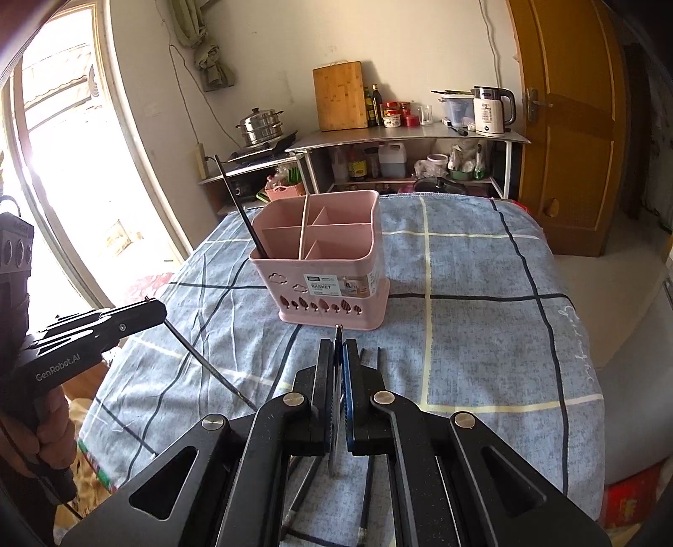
**Question:** I want to know how far point (253, 344) is from the camera.
**Answer:** 33.5 centimeters

**Question:** How far away does point (318, 411) sit from the point where this was shot?
**Answer:** 7.5 centimeters

**Question:** Where along the depth axis is point (247, 182), counting from the camera?
**Answer:** 149.4 centimeters

**Question:** Not the pixel distance, the real one: how far is point (253, 344) from point (306, 200)?
**Answer:** 20.4 centimeters

**Question:** What is the depth value of point (144, 145)?
**Answer:** 97.3 centimeters

**Question:** Would you say point (120, 208) sits under 560 centimeters away from the camera? (yes/no)
**Answer:** yes

**Question:** what's the real distance point (144, 145) to point (318, 411)
**Answer:** 158.0 centimeters

**Question:** Distance of point (120, 208) relative to point (247, 182)?
**Answer:** 274.1 centimeters

